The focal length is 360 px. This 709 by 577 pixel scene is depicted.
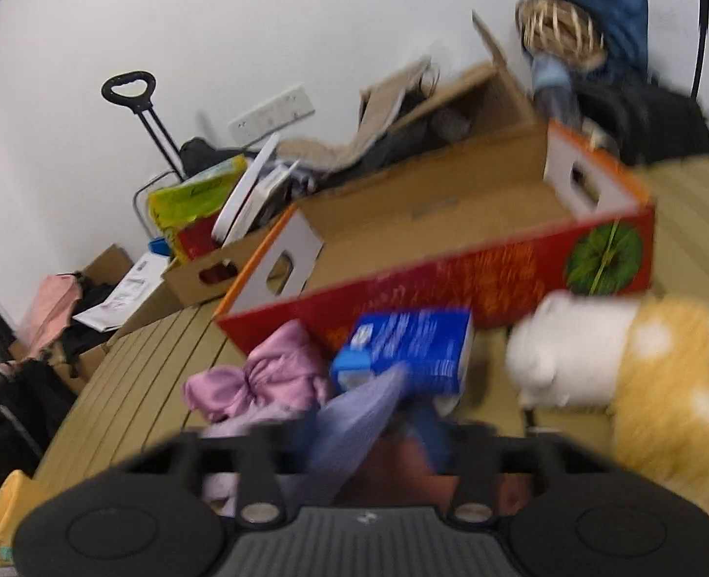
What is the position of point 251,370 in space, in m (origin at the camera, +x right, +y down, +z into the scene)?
(-0.072, 0.056, 0.240)

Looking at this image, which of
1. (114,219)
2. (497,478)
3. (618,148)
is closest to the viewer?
(497,478)

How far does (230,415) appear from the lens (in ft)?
0.753

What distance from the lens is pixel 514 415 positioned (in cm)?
18.0

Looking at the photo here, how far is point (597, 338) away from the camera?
5.50 inches

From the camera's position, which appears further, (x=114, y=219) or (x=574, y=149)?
(x=114, y=219)

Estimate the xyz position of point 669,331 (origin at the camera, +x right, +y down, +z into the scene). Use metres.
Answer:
(0.133, 0.014, 0.110)

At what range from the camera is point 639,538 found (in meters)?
0.034

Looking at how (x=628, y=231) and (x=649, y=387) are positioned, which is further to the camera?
(x=628, y=231)

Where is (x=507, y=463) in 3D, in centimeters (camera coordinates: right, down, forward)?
(3.9, 4.4, 7.8)

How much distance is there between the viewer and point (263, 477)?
66 millimetres

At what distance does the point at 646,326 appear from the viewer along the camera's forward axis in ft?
0.396

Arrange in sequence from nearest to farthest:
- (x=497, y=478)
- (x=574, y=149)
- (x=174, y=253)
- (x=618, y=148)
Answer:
(x=497, y=478) → (x=574, y=149) → (x=618, y=148) → (x=174, y=253)

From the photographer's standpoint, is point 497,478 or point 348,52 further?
point 348,52

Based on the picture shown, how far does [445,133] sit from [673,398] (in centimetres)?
53.2

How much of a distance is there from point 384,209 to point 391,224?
0.021 metres

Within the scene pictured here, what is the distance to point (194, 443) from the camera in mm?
78

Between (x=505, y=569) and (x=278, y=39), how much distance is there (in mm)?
1071

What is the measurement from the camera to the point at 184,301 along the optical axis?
53.3 centimetres

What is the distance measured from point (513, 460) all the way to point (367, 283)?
15.8 centimetres

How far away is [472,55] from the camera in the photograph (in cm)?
74.4

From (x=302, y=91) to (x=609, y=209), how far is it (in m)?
0.885

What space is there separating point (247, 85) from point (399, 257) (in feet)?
2.739
